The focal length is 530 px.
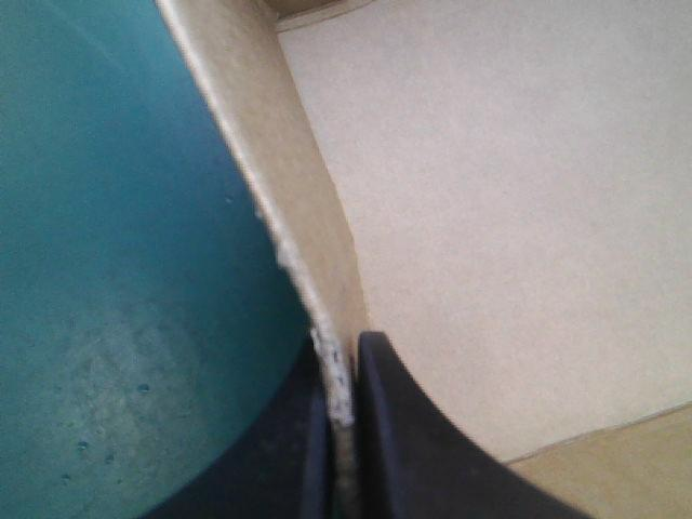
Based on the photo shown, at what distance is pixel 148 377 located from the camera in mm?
177

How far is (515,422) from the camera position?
198 millimetres

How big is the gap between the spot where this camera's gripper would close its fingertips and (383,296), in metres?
0.077

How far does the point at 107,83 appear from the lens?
16.5cm

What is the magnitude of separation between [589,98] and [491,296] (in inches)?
3.24

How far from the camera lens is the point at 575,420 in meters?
0.201

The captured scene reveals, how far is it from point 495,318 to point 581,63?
0.329 ft

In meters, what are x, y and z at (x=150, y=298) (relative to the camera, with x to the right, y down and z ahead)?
(-0.062, 0.022, 0.174)

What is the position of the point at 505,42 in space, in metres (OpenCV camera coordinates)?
(0.060, -0.071, 0.200)

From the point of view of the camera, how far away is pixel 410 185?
0.652 ft

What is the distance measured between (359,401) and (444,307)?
0.338 ft

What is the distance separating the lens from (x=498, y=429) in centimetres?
19.6

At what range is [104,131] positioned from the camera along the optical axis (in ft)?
0.548

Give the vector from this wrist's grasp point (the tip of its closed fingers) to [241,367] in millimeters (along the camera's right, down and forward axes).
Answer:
(-35, 13, 58)

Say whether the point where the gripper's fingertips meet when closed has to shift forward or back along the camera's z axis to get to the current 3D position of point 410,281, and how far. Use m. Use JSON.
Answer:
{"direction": "forward", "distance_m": 0.077}

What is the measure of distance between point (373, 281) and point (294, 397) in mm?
108

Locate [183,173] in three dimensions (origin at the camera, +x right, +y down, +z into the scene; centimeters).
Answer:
(-5.0, -1.9, 17.0)

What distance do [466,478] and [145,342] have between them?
13.6cm

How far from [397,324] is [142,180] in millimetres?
101

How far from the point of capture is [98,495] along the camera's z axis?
0.178 m

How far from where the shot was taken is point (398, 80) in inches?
7.79

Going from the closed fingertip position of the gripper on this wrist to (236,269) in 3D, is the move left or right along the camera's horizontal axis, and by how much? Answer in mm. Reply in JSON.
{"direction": "left", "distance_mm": 36}
